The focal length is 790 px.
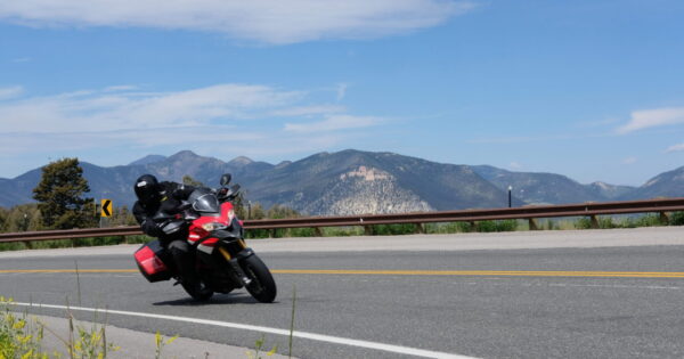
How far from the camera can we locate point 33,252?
98.3 ft

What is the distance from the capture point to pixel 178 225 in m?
9.43

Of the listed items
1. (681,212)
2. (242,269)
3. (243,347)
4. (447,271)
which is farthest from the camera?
(681,212)

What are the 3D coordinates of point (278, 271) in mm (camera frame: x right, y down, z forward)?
(-1153, 1683, 14312)

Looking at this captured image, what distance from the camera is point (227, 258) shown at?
912 centimetres

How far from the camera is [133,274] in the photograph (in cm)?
1592

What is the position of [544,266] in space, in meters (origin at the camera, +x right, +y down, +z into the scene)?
(3.20, 1.37, 12.43)

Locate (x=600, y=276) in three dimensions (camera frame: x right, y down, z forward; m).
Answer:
(3.52, 1.32, 10.71)

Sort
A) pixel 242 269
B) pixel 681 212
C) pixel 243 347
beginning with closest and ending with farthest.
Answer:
1. pixel 243 347
2. pixel 242 269
3. pixel 681 212

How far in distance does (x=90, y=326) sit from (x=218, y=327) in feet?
5.60

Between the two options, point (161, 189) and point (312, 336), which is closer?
point (312, 336)

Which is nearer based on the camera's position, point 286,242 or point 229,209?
point 229,209

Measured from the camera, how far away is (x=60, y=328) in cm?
898

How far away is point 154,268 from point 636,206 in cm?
1501

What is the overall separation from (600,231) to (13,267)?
1577 centimetres

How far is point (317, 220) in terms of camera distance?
26.1 m

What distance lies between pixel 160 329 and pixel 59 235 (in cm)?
2470

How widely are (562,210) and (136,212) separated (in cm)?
1509

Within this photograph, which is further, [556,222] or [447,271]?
[556,222]

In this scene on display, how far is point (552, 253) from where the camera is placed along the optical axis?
48.1 feet

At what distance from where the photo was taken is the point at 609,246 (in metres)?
15.7

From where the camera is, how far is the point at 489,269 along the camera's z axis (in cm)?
1240

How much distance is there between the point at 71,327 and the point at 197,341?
3529 mm
